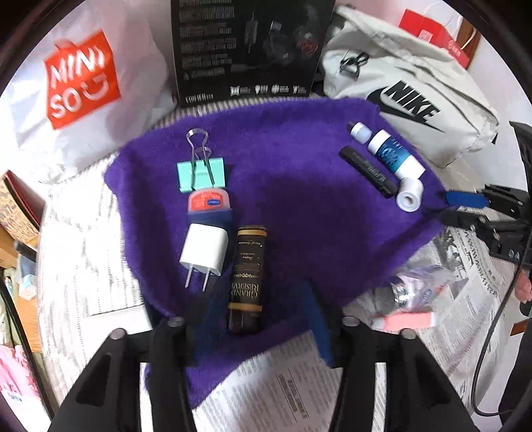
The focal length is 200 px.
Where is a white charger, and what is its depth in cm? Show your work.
Location: (205, 242)
Edges: (181, 253), (223, 262)
Apparent size = √((223 − 181)² + (262 − 253)²) = 43 px
True size ≈ 2.9 cm
Distance = focal length × true size ÷ apparent size = 200 × 2.9 ÷ 43 = 13.5 cm
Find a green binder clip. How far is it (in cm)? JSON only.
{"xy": [203, 173], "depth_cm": 17.1}
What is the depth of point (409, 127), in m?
0.243
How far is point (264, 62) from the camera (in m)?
0.213
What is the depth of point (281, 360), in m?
0.129
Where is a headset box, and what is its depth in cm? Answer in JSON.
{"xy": [228, 63], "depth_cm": 20.0}
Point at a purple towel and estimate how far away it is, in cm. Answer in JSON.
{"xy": [335, 233], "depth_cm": 17.3}
